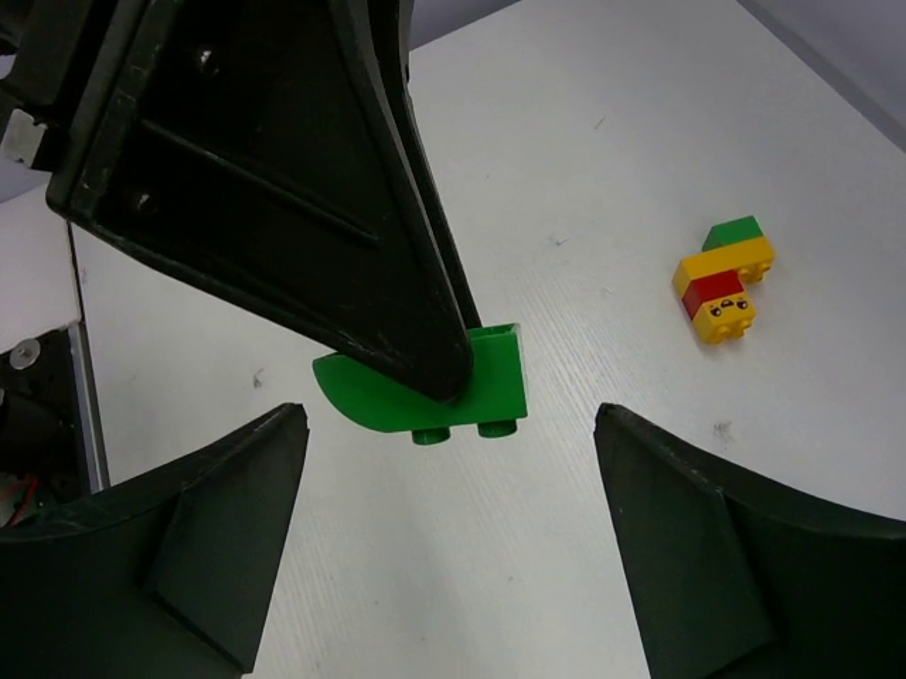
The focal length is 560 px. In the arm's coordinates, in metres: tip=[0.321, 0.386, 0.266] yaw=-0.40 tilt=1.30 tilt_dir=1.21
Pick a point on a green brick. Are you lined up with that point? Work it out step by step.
Green brick: at (741, 229)
Where the gripper would land, going straight down: (448, 415)
Offset right in the picture ≈ 0.184 m
Offset up in the picture ≈ 0.202 m
Picture right, in the arm's axes = (cos(yaw), sin(yaw)) = (cos(-0.40), sin(-0.40)) = (0.921, -0.389)
Picture up, in the arm's axes = (-sin(yaw), cos(yaw)) = (0.389, 0.921)
Move = offset right × picture right + offset up × picture up = 0.184 × (0.921, -0.389) + 0.202 × (0.389, 0.921) = (0.248, 0.114) m
Target = tip + move = (0.321, 0.386) + (0.248, 0.114) = (0.569, 0.500) m
Distance to move = √(0.248² + 0.114²) = 0.273 m
Lined up (within 0.02 m)? 0.273 ≥ 0.02, so no
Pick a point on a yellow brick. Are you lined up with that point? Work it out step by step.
Yellow brick: at (750, 255)
Where the gripper would land, going straight down: (448, 415)
Offset right in the picture ≈ 0.186 m
Offset up in the picture ≈ 0.180 m
Picture right, in the arm's axes = (cos(yaw), sin(yaw)) = (cos(-0.40), sin(-0.40)) = (0.921, -0.389)
Picture up, in the arm's axes = (-sin(yaw), cos(yaw)) = (0.389, 0.921)
Move = offset right × picture right + offset up × picture up = 0.186 × (0.921, -0.389) + 0.180 × (0.389, 0.921) = (0.241, 0.093) m
Target = tip + move = (0.321, 0.386) + (0.241, 0.093) = (0.562, 0.479) m
Distance to move = √(0.241² + 0.093²) = 0.258 m
Lined up (within 0.02 m)? 0.258 ≥ 0.02, so no
